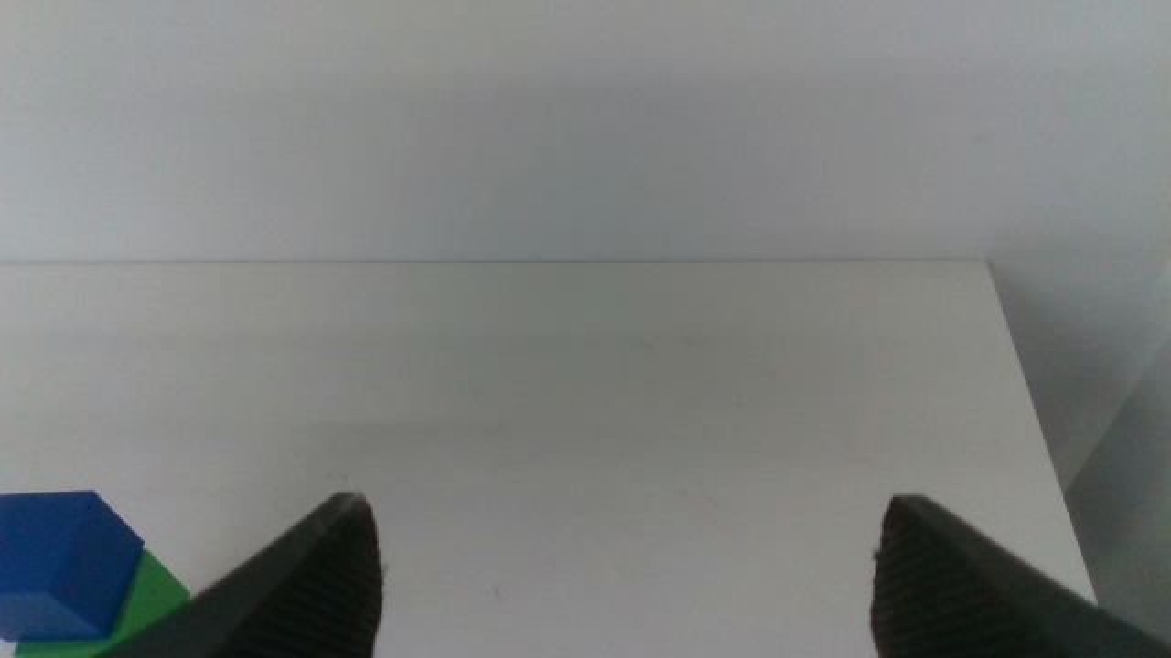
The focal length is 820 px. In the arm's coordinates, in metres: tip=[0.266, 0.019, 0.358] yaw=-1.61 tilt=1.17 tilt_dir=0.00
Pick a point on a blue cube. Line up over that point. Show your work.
Blue cube: at (66, 560)
Where the gripper would land: below the image
Error right in the image ≈ -0.252 m
Error up in the image ≈ 0.131 m
Image right, in the arm's axes = (cos(yaw), sin(yaw)) = (cos(-1.61), sin(-1.61)) = (-0.039, -0.999)
Image up, in the arm's axes = (-sin(yaw), cos(yaw)) = (0.999, -0.039)
Move = error right · image right + error up · image up = -0.252 · (-0.039, -0.999) + 0.131 · (0.999, -0.039) = (0.141, 0.247) m
Target = tip + move = (0.266, 0.019) + (0.141, 0.247) = (0.407, 0.266) m
Length of the move = √(0.141² + 0.247²) = 0.284 m
Lined up before moving (within 0.02 m)? 0.284 ≥ 0.02, so no
